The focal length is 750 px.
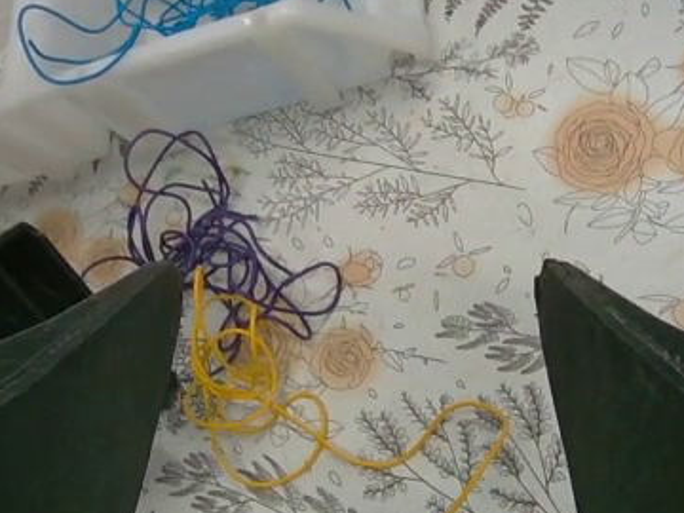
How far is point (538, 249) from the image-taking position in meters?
0.305

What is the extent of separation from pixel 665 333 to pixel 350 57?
250 millimetres

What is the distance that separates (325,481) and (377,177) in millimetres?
133

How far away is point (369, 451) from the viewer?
0.310 meters

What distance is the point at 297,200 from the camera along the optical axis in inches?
14.05

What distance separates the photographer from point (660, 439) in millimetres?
91

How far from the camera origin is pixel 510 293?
305mm

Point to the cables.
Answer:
(219, 350)

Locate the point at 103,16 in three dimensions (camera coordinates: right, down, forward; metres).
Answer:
(-0.124, -0.125, 0.382)

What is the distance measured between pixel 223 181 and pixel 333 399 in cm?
11.5

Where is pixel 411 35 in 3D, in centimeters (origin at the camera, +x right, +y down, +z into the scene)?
(3.0, -9.7, 31.9)

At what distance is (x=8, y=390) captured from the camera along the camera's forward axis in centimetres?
8.5

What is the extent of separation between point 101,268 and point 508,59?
0.229m

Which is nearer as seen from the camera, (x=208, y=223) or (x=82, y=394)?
(x=82, y=394)

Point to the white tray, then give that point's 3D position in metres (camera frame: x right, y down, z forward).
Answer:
[135, 90], at (-0.093, -0.075, 0.333)

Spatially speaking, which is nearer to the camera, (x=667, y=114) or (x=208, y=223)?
(x=667, y=114)

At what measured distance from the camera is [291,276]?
13.58 inches

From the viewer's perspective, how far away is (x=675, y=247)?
28.4 centimetres

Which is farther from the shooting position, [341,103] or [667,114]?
[341,103]
